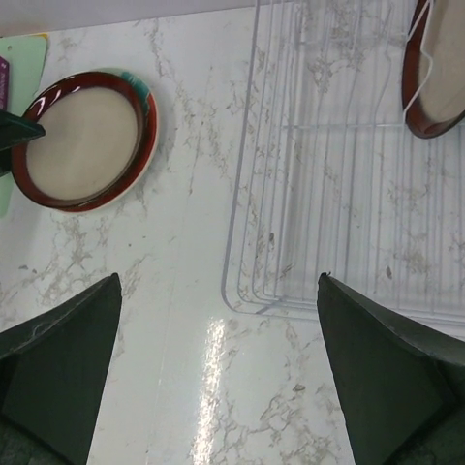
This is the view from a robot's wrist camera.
The straight-line distance between the gripper tips and the dish rack seen at [421, 223] is 31.7 cm.
